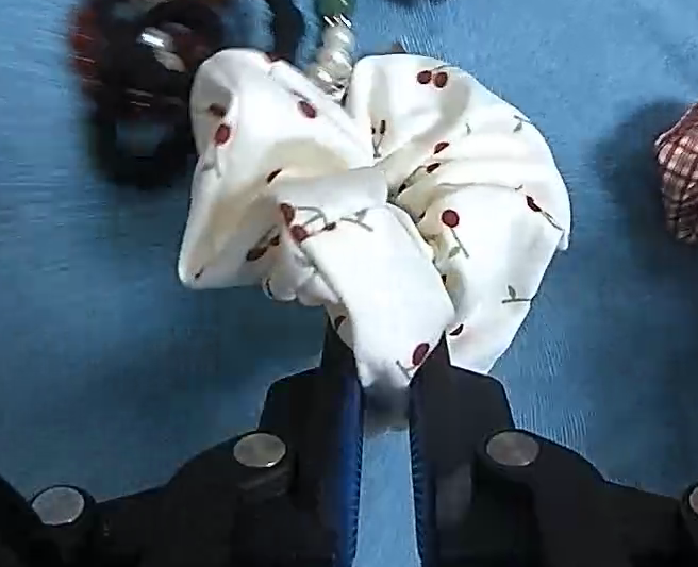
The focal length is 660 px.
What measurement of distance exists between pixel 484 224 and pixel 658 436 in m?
0.119

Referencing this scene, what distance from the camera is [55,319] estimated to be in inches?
5.87

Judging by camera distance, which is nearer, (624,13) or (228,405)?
(228,405)

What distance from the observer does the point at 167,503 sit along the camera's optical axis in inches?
2.88

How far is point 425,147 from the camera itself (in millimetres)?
125

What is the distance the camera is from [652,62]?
238 millimetres

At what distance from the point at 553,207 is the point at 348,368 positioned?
5.7 centimetres

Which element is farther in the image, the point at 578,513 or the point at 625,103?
the point at 625,103

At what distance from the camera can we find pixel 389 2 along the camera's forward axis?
204 millimetres

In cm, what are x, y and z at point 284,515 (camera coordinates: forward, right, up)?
(7.7, -0.8, -2.9)

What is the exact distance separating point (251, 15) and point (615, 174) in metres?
0.136

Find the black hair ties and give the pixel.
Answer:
(167, 56)

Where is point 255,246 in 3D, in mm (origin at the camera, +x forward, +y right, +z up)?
(116, -17, 6)

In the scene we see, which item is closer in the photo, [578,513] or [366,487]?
[578,513]

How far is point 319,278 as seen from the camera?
0.101 meters

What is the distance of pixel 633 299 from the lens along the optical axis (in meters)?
0.201

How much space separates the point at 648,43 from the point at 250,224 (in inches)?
8.34

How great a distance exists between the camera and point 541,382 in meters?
0.183
